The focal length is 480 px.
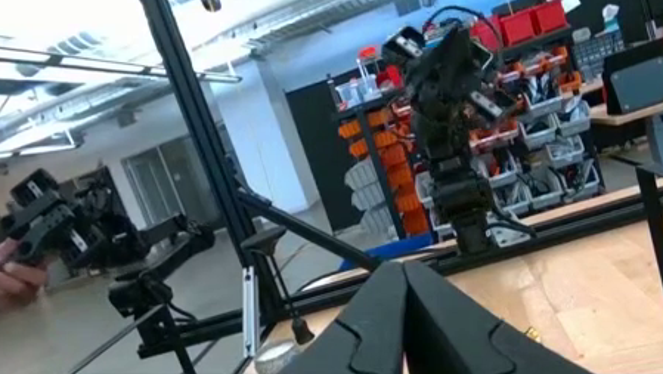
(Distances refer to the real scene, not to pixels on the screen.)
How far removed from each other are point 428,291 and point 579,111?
91.90 inches

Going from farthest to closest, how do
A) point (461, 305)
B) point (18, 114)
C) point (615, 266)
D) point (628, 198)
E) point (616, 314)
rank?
1. point (18, 114)
2. point (628, 198)
3. point (615, 266)
4. point (616, 314)
5. point (461, 305)

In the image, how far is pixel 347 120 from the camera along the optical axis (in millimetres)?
2878

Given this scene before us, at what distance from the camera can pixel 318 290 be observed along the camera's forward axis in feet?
2.792

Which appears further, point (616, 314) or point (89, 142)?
point (89, 142)

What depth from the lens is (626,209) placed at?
0.697 m

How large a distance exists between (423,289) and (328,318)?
0.696m

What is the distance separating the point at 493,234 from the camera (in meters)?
0.765

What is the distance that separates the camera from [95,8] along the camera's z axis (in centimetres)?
424.2

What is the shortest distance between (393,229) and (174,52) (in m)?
2.235

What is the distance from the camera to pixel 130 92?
4.946 m

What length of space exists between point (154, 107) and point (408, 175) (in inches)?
125.83

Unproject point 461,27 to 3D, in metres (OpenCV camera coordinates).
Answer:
(0.154, -0.188, 0.561)

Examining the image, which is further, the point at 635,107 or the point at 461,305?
the point at 635,107

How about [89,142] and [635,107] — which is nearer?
[635,107]

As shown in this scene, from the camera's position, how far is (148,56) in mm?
4851

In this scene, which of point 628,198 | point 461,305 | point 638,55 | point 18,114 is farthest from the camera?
point 18,114

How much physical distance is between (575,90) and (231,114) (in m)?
3.673

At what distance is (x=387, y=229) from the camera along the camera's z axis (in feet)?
9.517

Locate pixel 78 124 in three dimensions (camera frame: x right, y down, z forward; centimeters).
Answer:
(-259.7, -63.8, 504.0)

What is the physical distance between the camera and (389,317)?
7.4 cm

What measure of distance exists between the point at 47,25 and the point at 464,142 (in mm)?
4624

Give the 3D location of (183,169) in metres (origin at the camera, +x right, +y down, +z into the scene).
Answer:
(-1.485, -0.177, 4.909)
